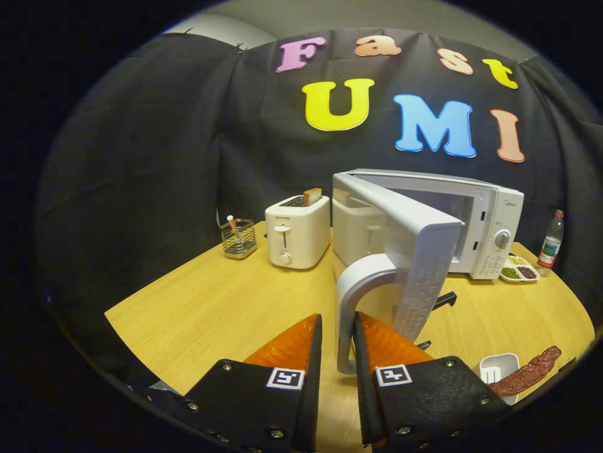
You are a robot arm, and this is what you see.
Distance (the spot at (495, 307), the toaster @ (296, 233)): 18.3 inches
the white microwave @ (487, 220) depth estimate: 11.2 inches
